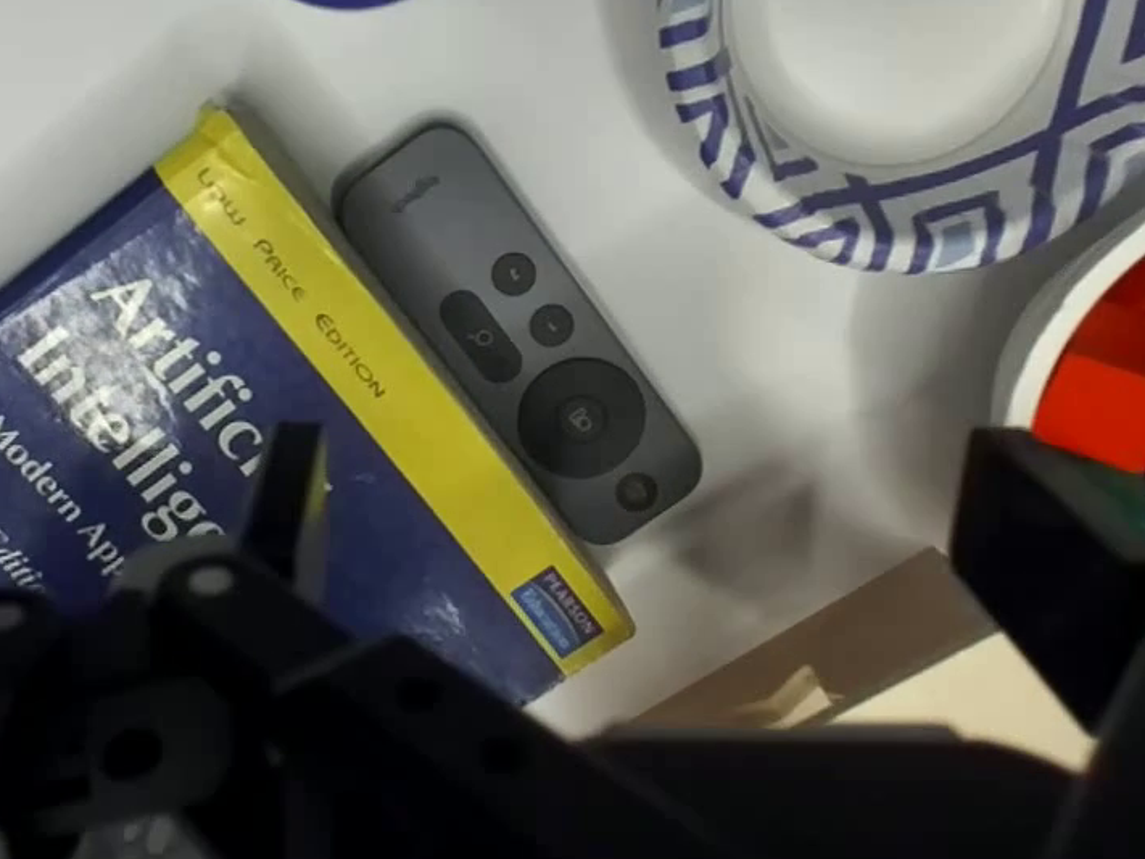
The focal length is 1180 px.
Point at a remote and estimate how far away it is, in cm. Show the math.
Position in the image: (520, 329)
Opposite edges: (384, 149), (650, 521)
Size in pixels = sqrt((650 - 384)^2 + (521 - 149)^2) = 457 px
True size: about 14.2 cm
Depth = focal length * true size / size in pixels = 1180 * 14.2 / 457 = 36.7 cm
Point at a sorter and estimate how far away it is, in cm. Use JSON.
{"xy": [865, 627], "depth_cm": 36.2}
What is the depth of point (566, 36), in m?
0.335
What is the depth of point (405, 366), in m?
0.315
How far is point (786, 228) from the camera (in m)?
0.316
